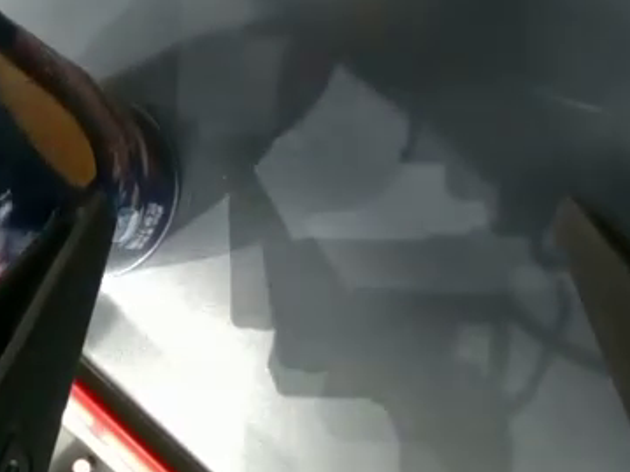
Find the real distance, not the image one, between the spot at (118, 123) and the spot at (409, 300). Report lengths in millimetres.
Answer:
Around 121 millimetres, point to point.
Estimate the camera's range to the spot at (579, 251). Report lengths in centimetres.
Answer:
Around 11.7 centimetres.
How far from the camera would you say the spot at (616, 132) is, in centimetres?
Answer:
Its depth is about 22.4 centimetres.
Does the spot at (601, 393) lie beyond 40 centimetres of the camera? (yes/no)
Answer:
no
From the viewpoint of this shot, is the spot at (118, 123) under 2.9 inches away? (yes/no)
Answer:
no
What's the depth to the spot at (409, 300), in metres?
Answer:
Around 0.217 metres.
